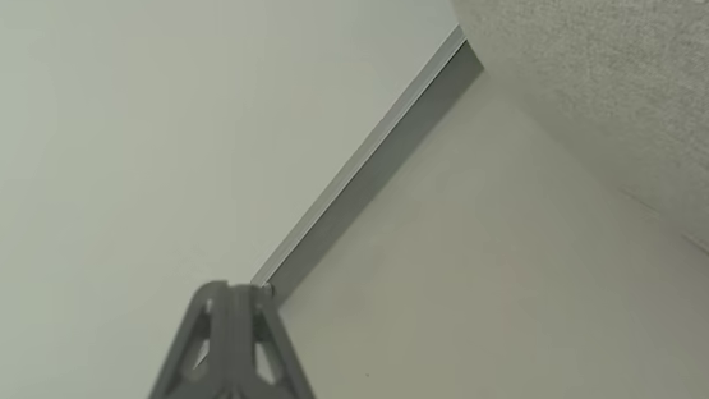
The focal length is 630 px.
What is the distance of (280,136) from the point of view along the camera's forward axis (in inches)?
26.66

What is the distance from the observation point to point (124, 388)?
0.775m

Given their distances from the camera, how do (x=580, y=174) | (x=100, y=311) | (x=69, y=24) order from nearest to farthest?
(x=69, y=24) < (x=580, y=174) < (x=100, y=311)

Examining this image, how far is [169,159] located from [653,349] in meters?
0.453

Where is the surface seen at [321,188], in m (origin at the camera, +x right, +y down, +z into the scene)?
(-0.039, -0.012, 0.733)

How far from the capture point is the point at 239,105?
2.103 ft

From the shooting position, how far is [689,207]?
1.003 feet

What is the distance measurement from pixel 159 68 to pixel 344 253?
32.6 centimetres

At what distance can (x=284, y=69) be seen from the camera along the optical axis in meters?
0.641

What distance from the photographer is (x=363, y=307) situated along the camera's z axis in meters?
0.721

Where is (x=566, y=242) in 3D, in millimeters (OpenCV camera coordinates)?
(177, 39, 588)

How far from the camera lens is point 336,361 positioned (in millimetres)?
713

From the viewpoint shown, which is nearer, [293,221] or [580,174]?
[580,174]

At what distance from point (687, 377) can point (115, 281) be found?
0.542 metres

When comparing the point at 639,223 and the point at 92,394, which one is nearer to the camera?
the point at 639,223

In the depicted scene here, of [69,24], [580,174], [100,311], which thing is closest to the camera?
[69,24]

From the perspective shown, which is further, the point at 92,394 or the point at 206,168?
the point at 92,394

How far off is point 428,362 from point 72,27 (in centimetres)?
46.1

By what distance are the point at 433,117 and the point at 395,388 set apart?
0.320 m

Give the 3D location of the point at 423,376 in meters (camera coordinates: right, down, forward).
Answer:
(0.066, 0.173, 0.626)

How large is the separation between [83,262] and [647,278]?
1.751ft

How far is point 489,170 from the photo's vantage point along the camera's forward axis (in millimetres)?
682

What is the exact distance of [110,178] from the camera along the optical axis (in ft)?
2.040
